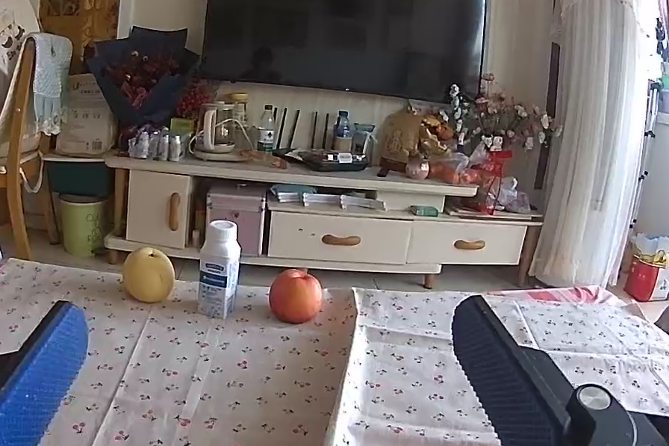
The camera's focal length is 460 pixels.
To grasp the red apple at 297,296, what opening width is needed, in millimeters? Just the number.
74
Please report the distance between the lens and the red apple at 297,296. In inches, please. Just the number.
24.7
